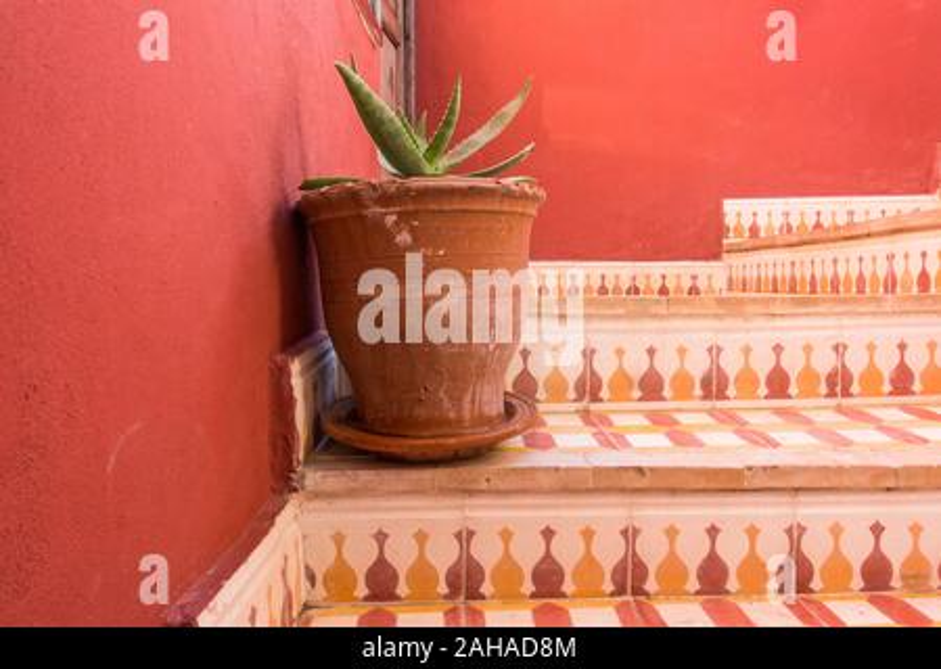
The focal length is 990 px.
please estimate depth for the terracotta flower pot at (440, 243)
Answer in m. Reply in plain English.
The distance from the camera to the terracotta flower pot at (440, 243) is 1.28 metres.
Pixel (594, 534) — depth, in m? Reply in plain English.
Pixel (594, 534) is at a depth of 1.35 metres.
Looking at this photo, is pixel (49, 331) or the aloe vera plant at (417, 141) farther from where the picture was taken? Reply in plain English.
Between pixel (49, 331) and the aloe vera plant at (417, 141), the one lying at greater depth is the aloe vera plant at (417, 141).
